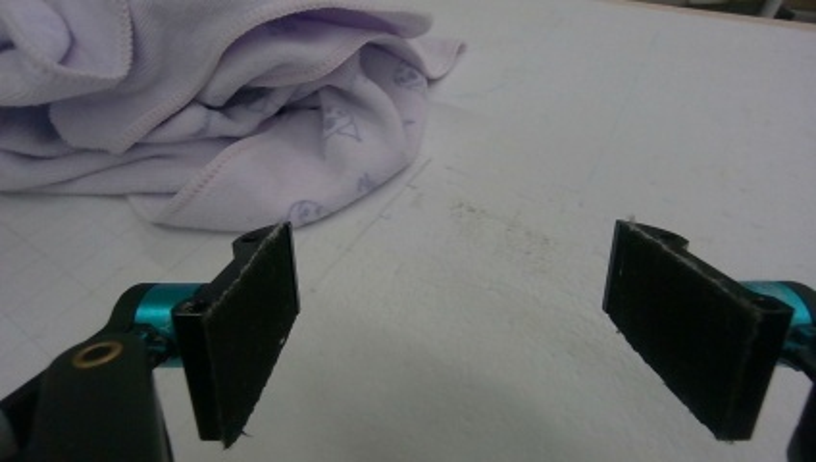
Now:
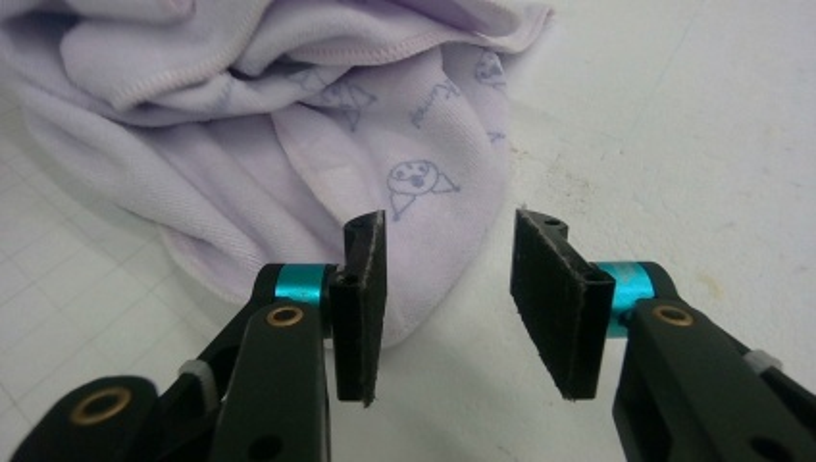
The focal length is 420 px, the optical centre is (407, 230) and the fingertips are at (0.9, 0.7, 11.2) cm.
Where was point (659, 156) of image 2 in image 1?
[618, 206]
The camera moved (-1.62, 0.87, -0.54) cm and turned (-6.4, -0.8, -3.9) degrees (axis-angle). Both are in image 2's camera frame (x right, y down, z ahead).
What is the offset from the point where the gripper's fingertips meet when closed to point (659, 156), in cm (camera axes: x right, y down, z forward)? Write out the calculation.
Same point in image 1: (618, 206)
Lens distortion: small
With the camera's turn undone = (618, 206) rotated by (6.4, 0.8, 3.9) degrees = (631, 173)
Parallax in x = 631 − 659 = -28 px
Pixels from centre = 631 − 407 = 224 px
Depth = (focal length × move right − pixels from centre × move ahead) / parallax = (420 × (-1.62) − 224 × (-0.54)) / (-28) = (-680.4 − (-120.96)) / (-28) = -559.44 / (-28) = 20.0 cm
Right of the camera = (x − centre x) × depth / focal length = (659 − 407) × 20.0 / 420 = 12.0 cm
Down from the camera = (y − centre y) × depth / focal length = (156 − 230) × 20.0 / 420 = -3.5 cm
From the fingertips = (right, down, depth) − fingertips = (12.0, -3.5, 20.0) − (0.9, 0.7, 11.2) = (11.1, -4.2, 8.8) cm
Between the fingers? no
